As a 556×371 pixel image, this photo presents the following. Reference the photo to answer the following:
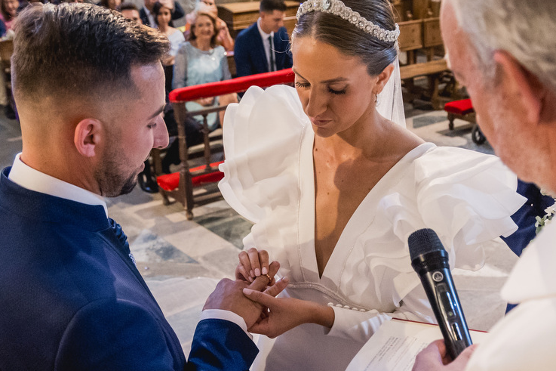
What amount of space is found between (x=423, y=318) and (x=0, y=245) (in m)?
1.28

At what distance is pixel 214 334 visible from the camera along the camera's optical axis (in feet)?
4.66

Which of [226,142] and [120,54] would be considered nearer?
[120,54]

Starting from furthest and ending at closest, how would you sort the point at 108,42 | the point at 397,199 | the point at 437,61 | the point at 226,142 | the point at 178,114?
1. the point at 437,61
2. the point at 178,114
3. the point at 226,142
4. the point at 397,199
5. the point at 108,42

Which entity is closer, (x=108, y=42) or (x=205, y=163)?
(x=108, y=42)

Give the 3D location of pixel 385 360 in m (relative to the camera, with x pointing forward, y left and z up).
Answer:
(1.48, -0.25, -0.41)

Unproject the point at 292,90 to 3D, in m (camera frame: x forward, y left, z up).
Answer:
(2.32, -0.05, 0.34)

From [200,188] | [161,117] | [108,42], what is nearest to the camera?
[108,42]

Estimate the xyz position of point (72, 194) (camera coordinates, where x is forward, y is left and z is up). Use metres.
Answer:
(1.23, 0.40, -0.02)

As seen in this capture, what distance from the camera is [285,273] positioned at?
81.2 inches

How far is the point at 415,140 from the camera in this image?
205 cm

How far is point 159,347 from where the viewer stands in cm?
113

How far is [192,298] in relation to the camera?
13.2 ft

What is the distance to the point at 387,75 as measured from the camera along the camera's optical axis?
203 centimetres

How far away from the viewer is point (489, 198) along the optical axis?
5.99 ft

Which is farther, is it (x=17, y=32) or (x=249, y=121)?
(x=249, y=121)

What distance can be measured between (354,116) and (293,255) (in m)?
0.48

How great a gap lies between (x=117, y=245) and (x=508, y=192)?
1.13m

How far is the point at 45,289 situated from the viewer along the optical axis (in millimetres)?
1082

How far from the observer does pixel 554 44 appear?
2.29 feet

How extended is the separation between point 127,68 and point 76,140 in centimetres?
18

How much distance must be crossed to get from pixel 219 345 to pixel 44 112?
0.62 m

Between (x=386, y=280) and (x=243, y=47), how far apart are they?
468cm
